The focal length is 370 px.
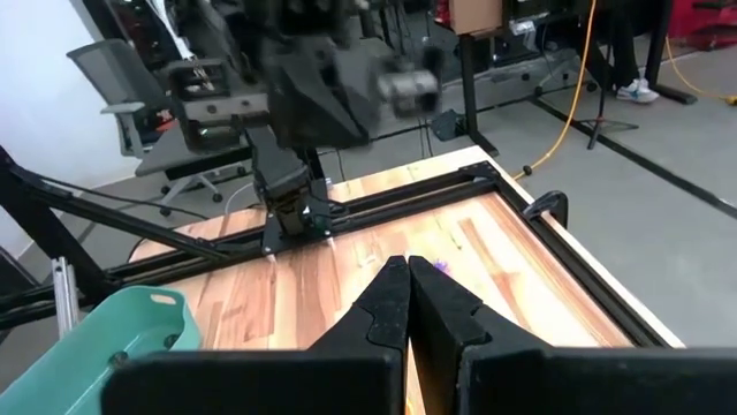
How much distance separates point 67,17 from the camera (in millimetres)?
2723

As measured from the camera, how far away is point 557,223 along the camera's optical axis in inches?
21.98

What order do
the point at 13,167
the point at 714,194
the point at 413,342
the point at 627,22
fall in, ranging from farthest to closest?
the point at 627,22
the point at 714,194
the point at 13,167
the point at 413,342

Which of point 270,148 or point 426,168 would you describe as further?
point 426,168

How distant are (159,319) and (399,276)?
0.591 metres

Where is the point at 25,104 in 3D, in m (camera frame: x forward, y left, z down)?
(2.642, 2.510, -0.734)

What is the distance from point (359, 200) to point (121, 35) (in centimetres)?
333.7

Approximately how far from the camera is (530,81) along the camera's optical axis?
3344mm

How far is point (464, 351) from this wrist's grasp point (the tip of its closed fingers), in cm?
5.2

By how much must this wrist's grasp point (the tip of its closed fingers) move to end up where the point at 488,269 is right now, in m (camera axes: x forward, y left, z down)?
(0.420, -0.150, 0.070)

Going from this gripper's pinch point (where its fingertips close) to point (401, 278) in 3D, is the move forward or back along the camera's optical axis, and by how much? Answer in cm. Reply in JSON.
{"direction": "back", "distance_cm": 2.2}

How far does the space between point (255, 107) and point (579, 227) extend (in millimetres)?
1844

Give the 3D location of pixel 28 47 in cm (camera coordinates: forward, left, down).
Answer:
(259.1, 244.2, -111.4)

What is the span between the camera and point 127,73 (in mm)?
2472

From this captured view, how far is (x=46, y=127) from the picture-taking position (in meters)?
2.755

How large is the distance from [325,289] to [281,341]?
100 mm

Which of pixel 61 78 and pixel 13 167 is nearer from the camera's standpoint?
pixel 13 167

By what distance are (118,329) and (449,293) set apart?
61.3 centimetres

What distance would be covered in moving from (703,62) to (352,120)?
3.930 meters

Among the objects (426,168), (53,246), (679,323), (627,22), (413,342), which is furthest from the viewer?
(627,22)

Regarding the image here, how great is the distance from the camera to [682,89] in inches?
104.33

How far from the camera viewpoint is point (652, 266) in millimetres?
1484

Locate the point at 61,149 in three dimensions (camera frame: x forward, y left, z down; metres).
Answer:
(2.852, 2.437, -0.446)

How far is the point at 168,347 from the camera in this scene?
52.5cm

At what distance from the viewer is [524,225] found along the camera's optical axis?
58.9 centimetres

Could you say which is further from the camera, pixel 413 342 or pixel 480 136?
pixel 480 136

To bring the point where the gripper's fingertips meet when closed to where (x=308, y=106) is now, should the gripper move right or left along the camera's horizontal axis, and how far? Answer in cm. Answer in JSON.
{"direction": "left", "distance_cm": 5.0}
